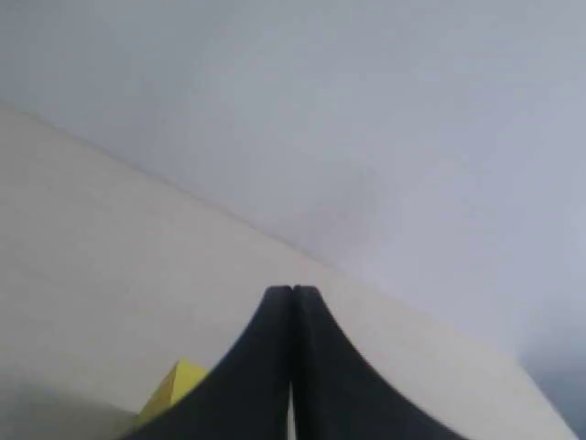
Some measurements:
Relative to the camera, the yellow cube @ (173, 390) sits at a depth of 30 centimeters.
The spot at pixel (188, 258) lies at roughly 56 centimeters from the camera.
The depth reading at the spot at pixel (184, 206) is 67 centimeters.
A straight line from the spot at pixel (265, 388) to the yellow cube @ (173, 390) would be 25 centimeters long.
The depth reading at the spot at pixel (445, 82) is 68 centimeters.
